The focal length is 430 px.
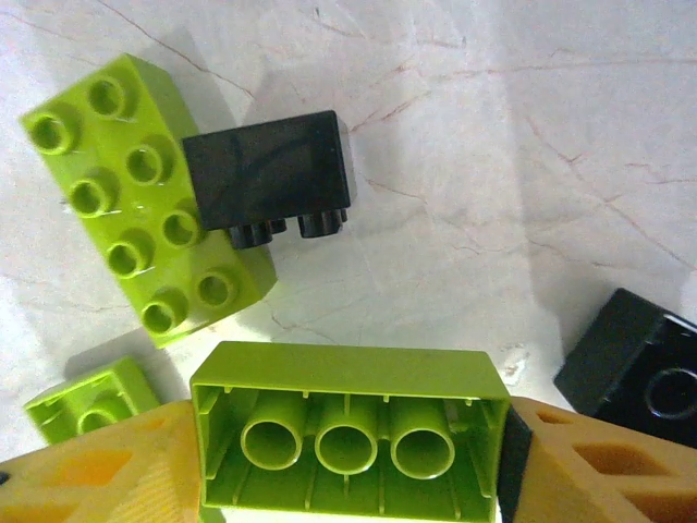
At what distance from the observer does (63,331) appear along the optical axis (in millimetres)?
131

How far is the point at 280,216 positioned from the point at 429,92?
5.3 centimetres

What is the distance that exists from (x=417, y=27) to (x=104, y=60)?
8.2 centimetres

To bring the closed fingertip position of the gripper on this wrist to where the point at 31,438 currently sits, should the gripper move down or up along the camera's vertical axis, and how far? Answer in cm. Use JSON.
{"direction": "down", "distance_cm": 2.3}

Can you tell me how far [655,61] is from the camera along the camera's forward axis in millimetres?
103

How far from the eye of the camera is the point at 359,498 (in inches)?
3.43

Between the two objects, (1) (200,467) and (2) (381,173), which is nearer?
(1) (200,467)

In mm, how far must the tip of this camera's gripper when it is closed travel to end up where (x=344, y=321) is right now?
36

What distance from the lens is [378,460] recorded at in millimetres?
93

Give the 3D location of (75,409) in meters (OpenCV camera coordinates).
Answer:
(-0.082, 0.045, 0.129)

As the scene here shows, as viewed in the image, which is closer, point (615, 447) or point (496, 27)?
point (615, 447)

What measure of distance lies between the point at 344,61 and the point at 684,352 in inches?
4.11

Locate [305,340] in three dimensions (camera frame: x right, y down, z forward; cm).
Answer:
(-1.1, 2.3, 12.6)

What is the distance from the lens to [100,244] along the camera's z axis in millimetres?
103

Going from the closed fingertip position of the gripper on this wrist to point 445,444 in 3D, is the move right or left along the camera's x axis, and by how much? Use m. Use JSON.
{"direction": "right", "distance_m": 0.019}

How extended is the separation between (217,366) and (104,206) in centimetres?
4.5

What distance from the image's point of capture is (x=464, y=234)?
0.379 feet

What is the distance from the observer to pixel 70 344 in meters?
0.13

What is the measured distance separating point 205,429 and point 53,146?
2.86 inches

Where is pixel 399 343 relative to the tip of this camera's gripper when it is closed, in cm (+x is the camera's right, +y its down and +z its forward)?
(1.5, -1.2, 3.1)

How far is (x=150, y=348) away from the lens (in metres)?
0.13

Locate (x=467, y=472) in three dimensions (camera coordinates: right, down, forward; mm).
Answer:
(26, 44, 90)

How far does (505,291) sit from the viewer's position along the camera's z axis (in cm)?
11.8

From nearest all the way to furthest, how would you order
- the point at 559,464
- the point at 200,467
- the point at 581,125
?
1. the point at 559,464
2. the point at 200,467
3. the point at 581,125

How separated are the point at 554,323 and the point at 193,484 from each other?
0.10m

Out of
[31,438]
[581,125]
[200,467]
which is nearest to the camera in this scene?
[200,467]

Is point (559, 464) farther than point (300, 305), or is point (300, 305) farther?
point (300, 305)
